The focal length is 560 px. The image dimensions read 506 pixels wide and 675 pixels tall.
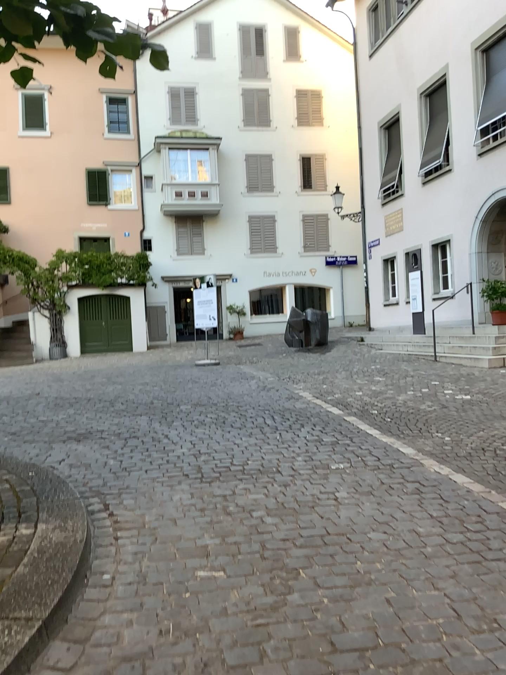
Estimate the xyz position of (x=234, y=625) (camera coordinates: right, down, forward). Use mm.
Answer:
(-73, 1239, 2357)

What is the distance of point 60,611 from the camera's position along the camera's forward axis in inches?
93.8

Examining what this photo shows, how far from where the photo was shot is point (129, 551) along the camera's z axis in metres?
3.03

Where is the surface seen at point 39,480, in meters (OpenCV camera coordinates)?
(-1.53, 1.08, 4.03)

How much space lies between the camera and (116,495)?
12.9ft

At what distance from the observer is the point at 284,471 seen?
178 inches

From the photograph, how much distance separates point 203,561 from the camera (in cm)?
292

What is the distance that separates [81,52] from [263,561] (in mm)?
2889

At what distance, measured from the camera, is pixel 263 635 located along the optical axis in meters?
2.29

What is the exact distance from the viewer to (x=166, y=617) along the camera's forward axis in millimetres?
2402

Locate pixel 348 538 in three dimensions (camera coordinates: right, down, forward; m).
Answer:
(0.56, 1.21, 3.25)

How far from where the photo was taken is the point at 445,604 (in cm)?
256

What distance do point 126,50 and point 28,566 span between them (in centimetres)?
282

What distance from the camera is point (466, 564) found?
296 cm

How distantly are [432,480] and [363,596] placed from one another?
6.39ft
